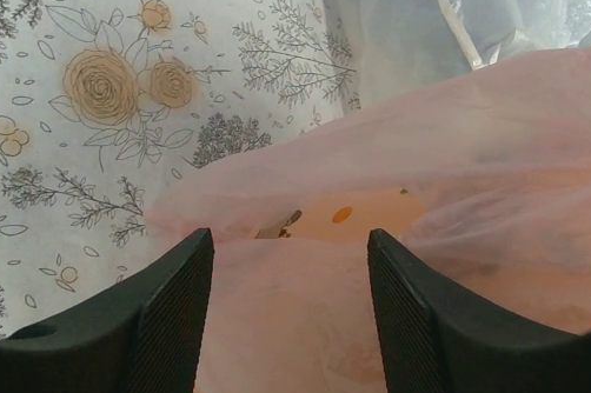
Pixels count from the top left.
In which lateral direction, left or right, does the pink bag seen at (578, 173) sit relative to the gripper?
=> right
I'd like the distance from the camera to the pink bag. Use centimeters. Leave out the unit.
=> 13.0
